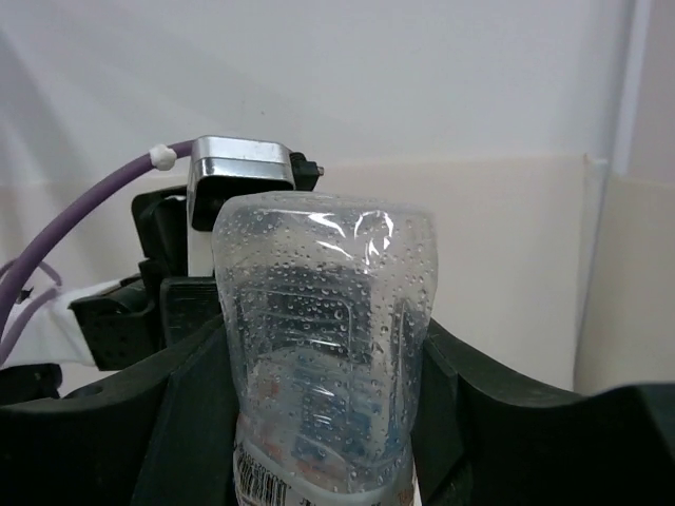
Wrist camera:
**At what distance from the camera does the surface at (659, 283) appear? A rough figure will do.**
0.64 meters

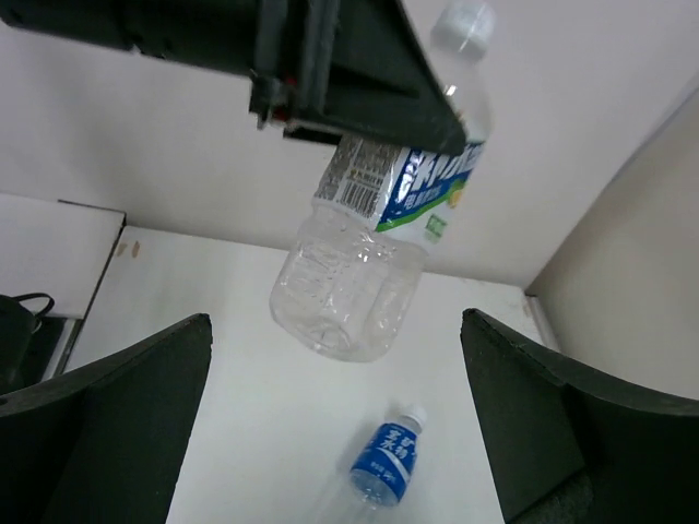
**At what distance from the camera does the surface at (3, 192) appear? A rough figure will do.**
0.62 meters

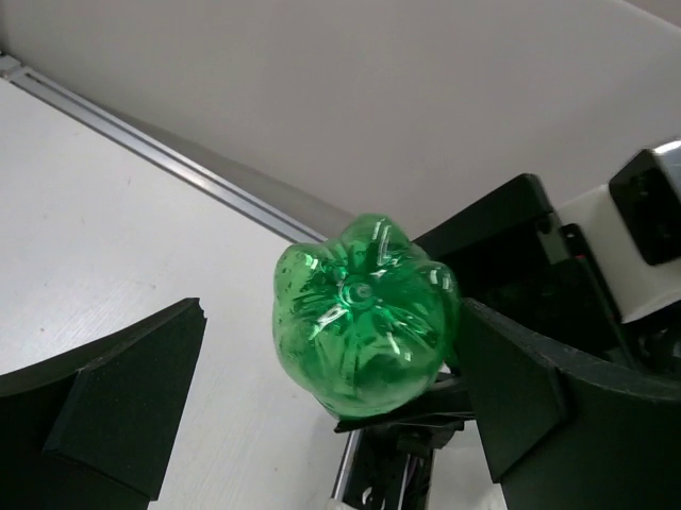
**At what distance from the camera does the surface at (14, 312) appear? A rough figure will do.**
0.44 meters

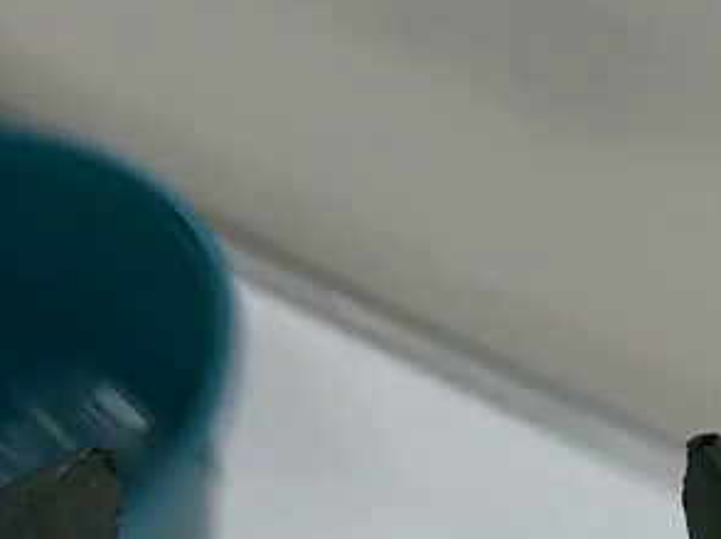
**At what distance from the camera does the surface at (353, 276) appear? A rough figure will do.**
0.77 meters

